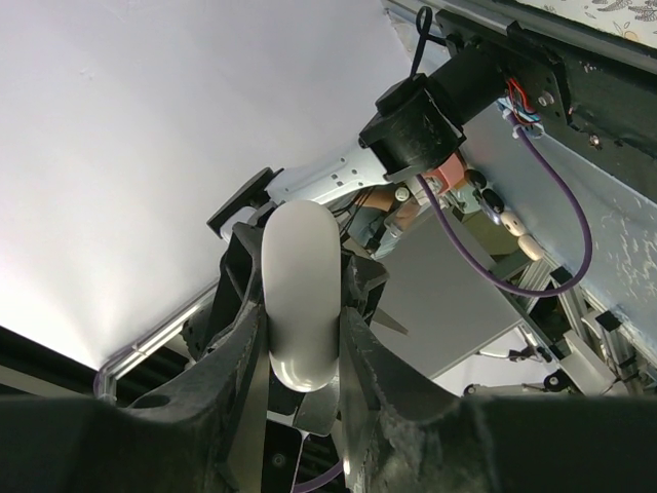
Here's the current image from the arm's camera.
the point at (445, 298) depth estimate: 245.3 centimetres
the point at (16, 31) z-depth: 55.4 centimetres
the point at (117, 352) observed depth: 96.9 centimetres
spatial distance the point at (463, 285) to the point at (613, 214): 204.7 centimetres
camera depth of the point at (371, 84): 77.5 centimetres
